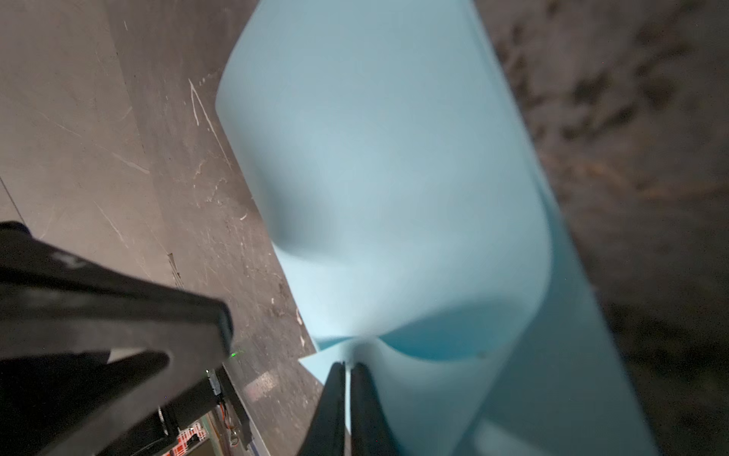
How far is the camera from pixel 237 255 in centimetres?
17.3

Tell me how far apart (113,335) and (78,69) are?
564mm

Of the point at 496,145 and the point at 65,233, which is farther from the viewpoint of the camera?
the point at 65,233

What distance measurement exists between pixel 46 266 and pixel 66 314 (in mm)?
24

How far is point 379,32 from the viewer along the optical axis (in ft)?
0.170

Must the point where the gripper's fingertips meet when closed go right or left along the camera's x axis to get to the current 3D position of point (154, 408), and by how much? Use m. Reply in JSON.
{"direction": "left", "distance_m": 0.057}

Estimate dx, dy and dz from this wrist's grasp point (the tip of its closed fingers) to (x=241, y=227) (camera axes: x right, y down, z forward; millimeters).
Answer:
(-63, -51, 58)

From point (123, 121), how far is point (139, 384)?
560mm

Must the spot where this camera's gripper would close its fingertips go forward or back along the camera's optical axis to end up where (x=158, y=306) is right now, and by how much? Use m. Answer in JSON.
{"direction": "back", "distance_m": 0.024}

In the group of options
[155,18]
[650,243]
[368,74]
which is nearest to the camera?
[650,243]

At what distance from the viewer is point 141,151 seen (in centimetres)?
48.7

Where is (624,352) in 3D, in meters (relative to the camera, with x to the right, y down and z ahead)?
(0.042, 0.017, 0.039)

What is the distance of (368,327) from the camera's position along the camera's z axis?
85 mm

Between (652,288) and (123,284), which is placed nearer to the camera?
(652,288)

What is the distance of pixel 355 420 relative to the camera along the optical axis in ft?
0.221

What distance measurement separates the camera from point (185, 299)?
76mm

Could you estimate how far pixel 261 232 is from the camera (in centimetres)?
13.2

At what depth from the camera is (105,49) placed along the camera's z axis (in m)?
0.413

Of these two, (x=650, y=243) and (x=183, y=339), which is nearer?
(x=650, y=243)

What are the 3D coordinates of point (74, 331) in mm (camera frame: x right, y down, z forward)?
(-67, 23, 62)

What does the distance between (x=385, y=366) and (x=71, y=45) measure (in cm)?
61.6

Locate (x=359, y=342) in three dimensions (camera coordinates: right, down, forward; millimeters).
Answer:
(4, 38, 90)

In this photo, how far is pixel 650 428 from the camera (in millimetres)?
39

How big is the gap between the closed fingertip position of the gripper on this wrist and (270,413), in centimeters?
17.4

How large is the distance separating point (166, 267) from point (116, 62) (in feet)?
1.255

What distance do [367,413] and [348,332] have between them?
0.029 meters

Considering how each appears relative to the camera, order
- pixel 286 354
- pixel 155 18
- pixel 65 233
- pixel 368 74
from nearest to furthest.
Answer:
pixel 368 74, pixel 286 354, pixel 155 18, pixel 65 233
